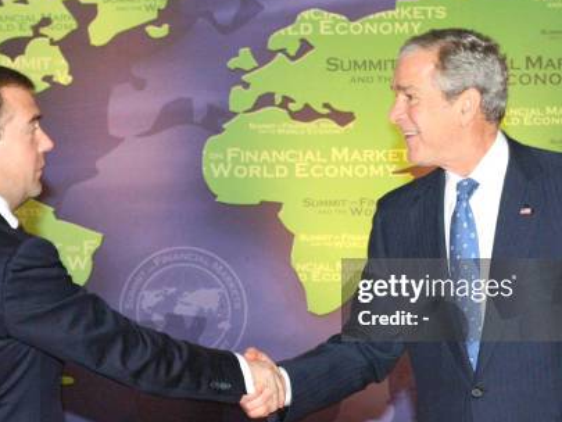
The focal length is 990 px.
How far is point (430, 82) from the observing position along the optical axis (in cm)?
317

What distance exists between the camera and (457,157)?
313 centimetres

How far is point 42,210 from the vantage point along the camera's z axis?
5.01 m

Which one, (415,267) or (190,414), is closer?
(415,267)

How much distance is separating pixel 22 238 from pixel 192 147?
247 cm

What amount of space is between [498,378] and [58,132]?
2917mm

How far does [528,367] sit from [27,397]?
54.5 inches

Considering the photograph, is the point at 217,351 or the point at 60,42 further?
the point at 60,42

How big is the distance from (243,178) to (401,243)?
1893 mm

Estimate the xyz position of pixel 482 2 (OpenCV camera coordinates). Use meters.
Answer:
(1.01, -1.04, 4.99)

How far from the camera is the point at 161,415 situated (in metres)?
5.00

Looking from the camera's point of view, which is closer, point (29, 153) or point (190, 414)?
point (29, 153)

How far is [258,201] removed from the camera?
501 cm

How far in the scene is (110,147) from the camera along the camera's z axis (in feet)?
16.5

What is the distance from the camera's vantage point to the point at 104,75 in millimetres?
5028

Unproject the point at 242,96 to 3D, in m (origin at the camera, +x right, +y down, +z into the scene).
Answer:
(-0.20, -0.58, 5.00)

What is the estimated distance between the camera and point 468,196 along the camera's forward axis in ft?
9.97

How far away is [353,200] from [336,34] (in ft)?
2.76

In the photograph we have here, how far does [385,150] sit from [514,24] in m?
0.90

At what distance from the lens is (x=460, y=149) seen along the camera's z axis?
3.13 m

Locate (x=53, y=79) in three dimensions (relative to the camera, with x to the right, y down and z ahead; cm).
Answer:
(-116, -67, 503)
